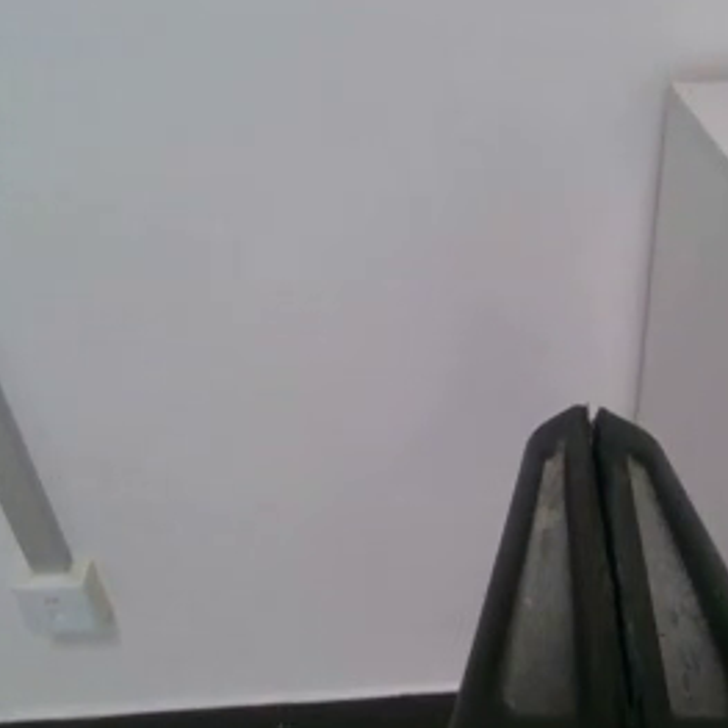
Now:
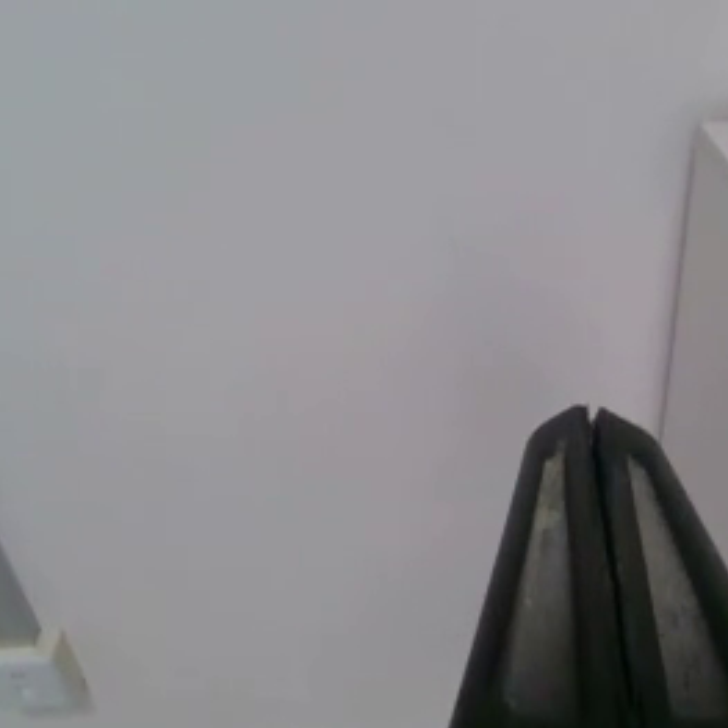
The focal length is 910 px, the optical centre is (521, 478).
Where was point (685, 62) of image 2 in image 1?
[653, 33]
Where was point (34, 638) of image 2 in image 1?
[67, 565]
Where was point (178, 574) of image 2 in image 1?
[201, 506]
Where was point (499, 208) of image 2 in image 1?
[490, 165]
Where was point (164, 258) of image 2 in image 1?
[193, 210]
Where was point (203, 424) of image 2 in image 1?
[225, 364]
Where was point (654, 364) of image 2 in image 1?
[631, 308]
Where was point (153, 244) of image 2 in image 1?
[184, 197]
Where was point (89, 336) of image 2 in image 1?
[125, 281]
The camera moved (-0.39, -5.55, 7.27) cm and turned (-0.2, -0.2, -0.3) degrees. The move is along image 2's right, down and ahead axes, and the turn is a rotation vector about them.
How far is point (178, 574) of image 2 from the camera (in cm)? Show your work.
In image 1: (201, 506)
Lens distortion: small
Without the rotation = (201, 506) rotated by (0.2, 0.2, 0.3) degrees = (204, 501)
Parallax in y = 501 − 574 = -73 px
Pixels from centre = 501 − 478 = 23 px
Depth = (focal length × move down − pixels from centre × move ahead) ÷ parallax = (910 × (-5.55) − 23 × 7.27) ÷ (-73) = (-5050.5 − 167.21) ÷ (-73) = -5217.71 ÷ (-73) = 71.5 cm
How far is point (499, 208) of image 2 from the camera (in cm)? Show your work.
In image 1: (490, 165)
Lens distortion: small
Without the rotation = (490, 165) rotated by (0.2, 0.2, 0.3) degrees = (495, 161)
Parallax in y = 161 − 208 = -47 px
Pixels from centre = 161 − 478 = -317 px
Depth = (focal length × move down − pixels from centre × move ahead) ÷ parallax = (910 × (-5.55) − (-317) × 7.27) ÷ (-47) = (-5050.5 − (-2304.59)) ÷ (-47) = -2745.91 ÷ (-47) = 58.4 cm
